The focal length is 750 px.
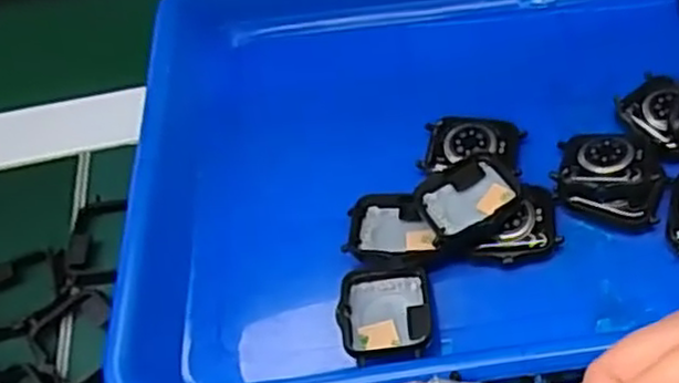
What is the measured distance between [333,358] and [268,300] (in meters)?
0.043

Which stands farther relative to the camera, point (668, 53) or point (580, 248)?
point (668, 53)

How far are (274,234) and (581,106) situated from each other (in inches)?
6.12

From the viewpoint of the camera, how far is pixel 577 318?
29.6cm

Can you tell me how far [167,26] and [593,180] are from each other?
225mm

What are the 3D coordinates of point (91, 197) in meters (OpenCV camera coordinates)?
(-0.118, 0.004, 0.416)

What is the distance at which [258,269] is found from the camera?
343 millimetres

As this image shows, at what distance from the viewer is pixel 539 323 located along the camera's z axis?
0.298 meters

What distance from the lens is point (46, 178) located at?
42.6cm

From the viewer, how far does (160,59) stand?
39.9 centimetres

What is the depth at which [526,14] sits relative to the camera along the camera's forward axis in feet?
1.318

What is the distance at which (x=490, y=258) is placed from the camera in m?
0.319

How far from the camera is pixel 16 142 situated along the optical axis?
1.482 ft

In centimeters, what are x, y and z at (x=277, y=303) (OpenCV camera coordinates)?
(-2.4, 4.7, 33.1)

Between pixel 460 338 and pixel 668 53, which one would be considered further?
pixel 668 53

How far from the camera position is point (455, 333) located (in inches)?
11.85

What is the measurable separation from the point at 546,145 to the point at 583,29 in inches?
3.10

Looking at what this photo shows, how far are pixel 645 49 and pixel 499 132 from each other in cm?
9.1

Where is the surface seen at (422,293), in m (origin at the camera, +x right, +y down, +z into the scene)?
(0.036, 0.043, 0.319)

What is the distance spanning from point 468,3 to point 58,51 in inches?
12.24
